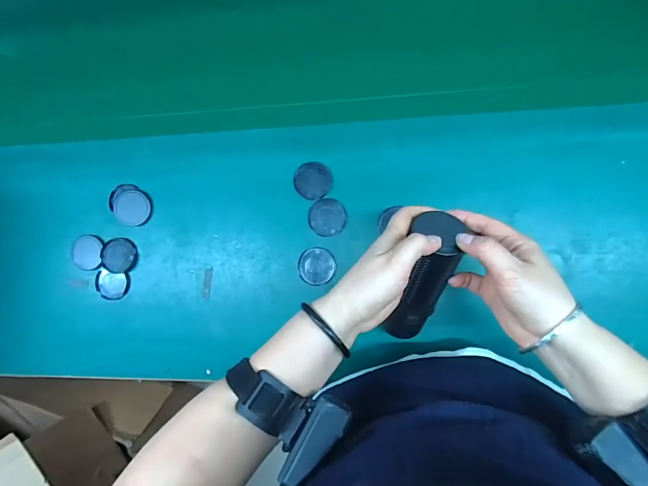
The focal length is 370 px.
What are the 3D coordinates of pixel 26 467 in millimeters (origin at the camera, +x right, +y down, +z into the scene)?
(-466, 353, 583)

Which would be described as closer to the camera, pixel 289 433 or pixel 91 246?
pixel 289 433

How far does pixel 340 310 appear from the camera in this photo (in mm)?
308

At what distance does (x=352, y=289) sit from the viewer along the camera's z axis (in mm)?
311

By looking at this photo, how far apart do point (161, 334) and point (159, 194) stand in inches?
7.93

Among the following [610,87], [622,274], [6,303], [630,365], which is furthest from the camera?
[6,303]

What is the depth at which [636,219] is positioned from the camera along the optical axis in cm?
44.4

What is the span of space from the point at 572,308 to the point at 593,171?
0.257m

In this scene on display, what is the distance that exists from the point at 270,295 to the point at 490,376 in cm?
28.4

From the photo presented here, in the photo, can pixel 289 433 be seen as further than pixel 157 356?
No

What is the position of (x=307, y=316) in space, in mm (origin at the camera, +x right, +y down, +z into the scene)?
(-14, 62, 309)

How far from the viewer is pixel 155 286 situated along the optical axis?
0.533 meters

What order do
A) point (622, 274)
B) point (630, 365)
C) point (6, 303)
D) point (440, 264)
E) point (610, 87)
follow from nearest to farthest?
point (630, 365)
point (440, 264)
point (622, 274)
point (610, 87)
point (6, 303)

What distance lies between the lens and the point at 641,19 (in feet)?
1.552

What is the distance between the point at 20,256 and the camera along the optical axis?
614mm

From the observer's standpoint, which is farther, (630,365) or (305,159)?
(305,159)

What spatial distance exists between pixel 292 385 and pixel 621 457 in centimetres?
22.2

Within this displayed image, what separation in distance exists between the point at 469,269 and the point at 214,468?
0.275 m

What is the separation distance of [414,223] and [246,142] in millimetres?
296

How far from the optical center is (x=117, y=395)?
0.973m

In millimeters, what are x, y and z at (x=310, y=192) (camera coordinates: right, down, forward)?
(-19, -67, 499)

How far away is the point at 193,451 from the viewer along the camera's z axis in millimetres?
261

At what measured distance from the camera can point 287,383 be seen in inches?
11.30
